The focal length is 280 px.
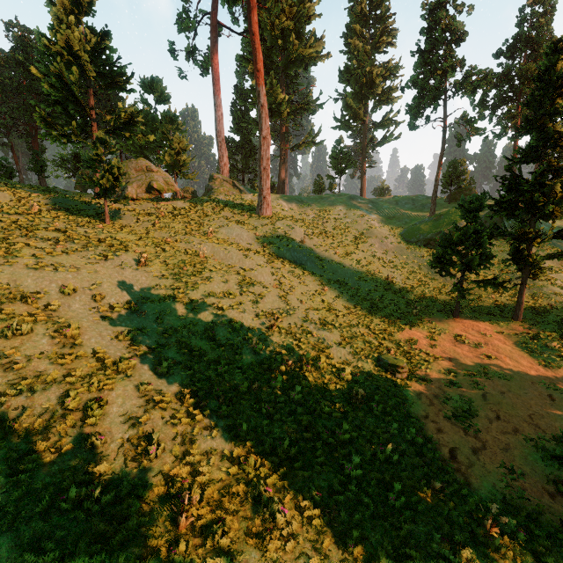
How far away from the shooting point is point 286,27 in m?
44.2

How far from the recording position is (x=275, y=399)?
10789 millimetres

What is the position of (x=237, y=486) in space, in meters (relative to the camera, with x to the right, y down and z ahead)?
(-1.14, 5.37, 7.36)

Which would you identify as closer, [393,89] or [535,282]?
[535,282]

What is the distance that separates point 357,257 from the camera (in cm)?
2802

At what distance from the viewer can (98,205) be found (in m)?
23.9

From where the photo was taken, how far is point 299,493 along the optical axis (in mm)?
7762

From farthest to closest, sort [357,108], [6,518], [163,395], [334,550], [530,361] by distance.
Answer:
1. [357,108]
2. [530,361]
3. [163,395]
4. [334,550]
5. [6,518]

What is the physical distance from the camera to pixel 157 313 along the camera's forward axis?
44.3ft

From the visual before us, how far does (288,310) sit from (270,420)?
7722 mm

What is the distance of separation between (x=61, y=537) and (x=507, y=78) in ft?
162

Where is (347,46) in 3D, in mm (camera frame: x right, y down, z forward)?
(11767, -41692, 49875)

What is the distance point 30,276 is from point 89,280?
202 centimetres

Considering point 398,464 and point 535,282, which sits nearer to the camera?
point 398,464

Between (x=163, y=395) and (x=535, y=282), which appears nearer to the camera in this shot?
(x=163, y=395)

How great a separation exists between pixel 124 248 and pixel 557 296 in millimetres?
30900

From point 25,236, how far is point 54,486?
518 inches

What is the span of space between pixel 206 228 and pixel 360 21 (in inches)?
2022

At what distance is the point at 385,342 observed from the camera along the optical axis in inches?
682

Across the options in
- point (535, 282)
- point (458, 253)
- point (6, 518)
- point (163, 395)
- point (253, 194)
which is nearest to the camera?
point (6, 518)

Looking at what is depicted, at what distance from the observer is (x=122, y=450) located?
7.26m

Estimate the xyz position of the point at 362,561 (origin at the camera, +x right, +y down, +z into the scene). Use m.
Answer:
(1.90, 6.55, 6.58)

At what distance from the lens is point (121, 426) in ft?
25.6
